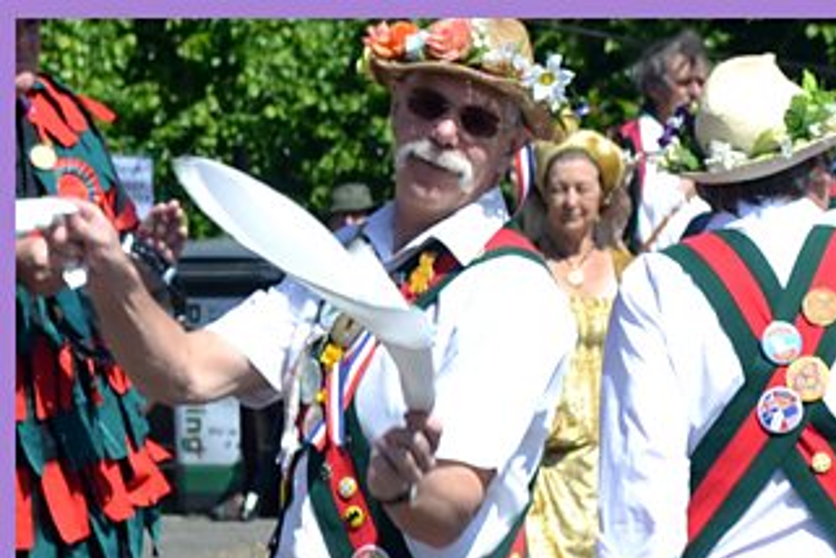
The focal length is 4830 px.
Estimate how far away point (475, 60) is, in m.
8.302
